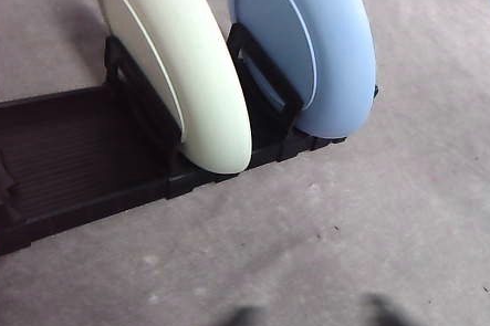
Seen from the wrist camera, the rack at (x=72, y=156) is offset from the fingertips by 18.8cm left.
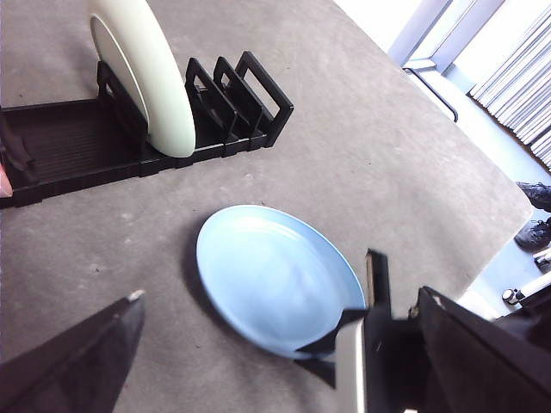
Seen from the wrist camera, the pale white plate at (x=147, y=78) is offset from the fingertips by 11.8cm left.
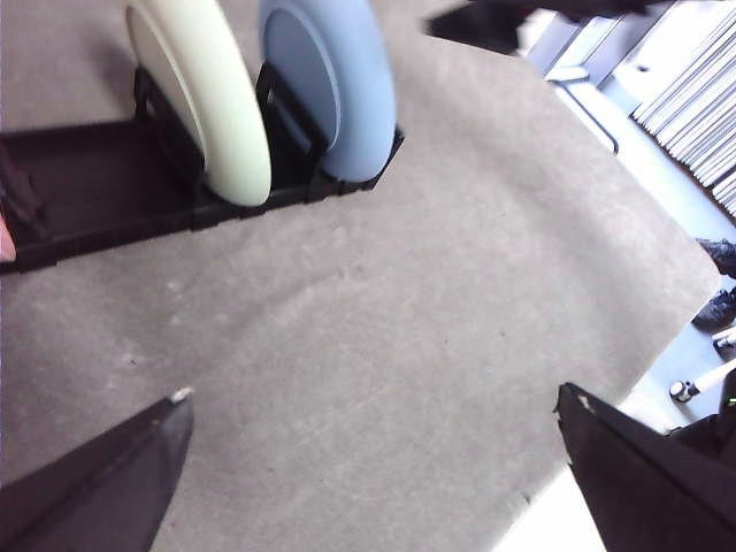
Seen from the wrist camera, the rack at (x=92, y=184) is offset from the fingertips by 22.7cm left.
